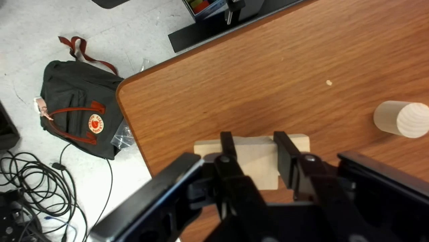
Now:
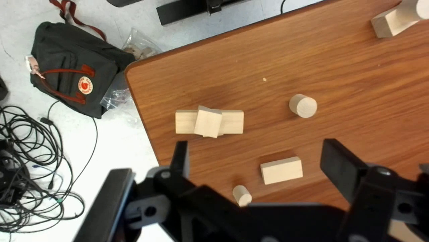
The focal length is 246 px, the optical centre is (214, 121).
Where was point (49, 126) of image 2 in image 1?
[62, 172]
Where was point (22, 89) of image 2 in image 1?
[34, 133]
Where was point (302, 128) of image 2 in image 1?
[400, 155]
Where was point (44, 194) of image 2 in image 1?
out of view
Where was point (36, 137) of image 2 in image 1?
[47, 185]
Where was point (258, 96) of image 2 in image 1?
[321, 110]
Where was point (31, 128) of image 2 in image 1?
[43, 175]
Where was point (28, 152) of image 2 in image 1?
[40, 202]
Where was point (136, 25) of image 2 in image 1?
[148, 55]
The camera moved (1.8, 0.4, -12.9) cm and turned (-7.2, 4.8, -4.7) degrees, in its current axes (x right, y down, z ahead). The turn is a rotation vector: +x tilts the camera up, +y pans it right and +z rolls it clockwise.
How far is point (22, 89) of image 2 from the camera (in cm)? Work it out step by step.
Match in image 1: (34, 133)
Lens distortion: small
Without the rotation = (34, 133) rotated by (7.2, -4.8, 4.7) degrees = (0, 85)
Parallax in x = 0 - 22 = -22 px
Pixels from centre = 0 - 214 = -214 px
Depth = (focal length * move right - pixels from centre * move ahead) / parallax = (246 * 1.8 - (-214) * (-12.9)) / (-22) = (442.8 - 2760.6) / (-22) = -2317.8 / (-22) = 105.4 cm
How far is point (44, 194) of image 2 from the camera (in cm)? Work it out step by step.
Match in image 1: out of view, so can't triangulate
Depth: about 115.4 cm
